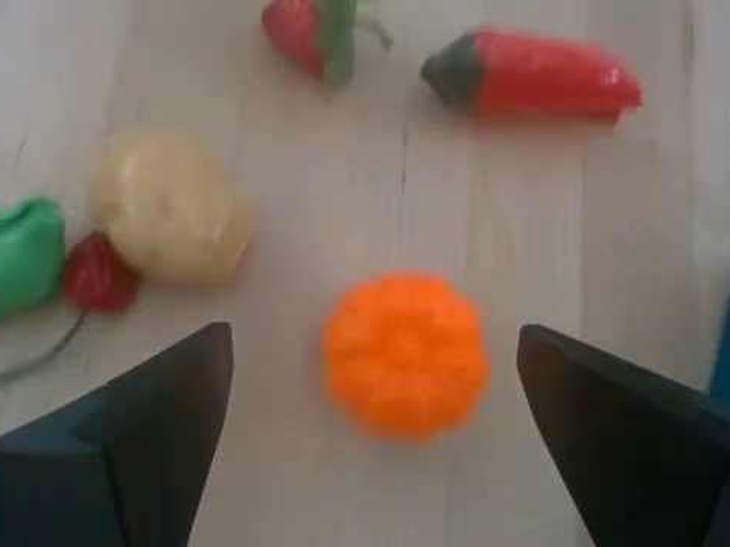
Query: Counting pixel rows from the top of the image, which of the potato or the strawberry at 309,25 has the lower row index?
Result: the strawberry
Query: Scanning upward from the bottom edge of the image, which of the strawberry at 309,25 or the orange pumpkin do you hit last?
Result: the strawberry
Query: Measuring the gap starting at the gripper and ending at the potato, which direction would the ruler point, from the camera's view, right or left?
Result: left
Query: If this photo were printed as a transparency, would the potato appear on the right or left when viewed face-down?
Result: right
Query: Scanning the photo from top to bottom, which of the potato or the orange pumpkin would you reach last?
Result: the orange pumpkin
